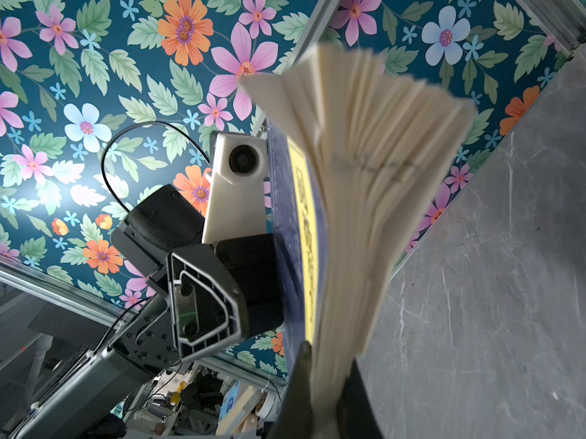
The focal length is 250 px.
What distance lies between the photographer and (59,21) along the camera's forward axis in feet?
1.612

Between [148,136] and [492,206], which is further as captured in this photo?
[148,136]

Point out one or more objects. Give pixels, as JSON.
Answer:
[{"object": "pages", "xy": [366, 171]}]

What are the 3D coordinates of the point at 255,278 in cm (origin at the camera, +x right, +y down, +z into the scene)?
(-2.7, 4.3, 20.0)

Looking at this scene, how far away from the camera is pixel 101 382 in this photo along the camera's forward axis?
0.919 ft

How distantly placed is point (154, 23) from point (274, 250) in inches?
19.74

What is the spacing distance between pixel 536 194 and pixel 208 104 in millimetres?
571

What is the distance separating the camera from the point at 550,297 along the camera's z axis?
24.7cm

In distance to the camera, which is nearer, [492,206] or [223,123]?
[492,206]

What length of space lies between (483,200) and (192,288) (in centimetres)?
45.5

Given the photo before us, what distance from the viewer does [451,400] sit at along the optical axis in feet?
0.981

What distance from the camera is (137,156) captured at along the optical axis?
0.566 m

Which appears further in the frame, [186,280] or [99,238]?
[99,238]

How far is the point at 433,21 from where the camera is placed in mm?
408

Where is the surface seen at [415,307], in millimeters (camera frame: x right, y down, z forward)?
(222, 147, 425)

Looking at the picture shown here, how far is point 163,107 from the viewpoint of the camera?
1.707 ft

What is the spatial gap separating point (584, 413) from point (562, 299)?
9.8 cm

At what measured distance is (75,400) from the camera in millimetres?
287
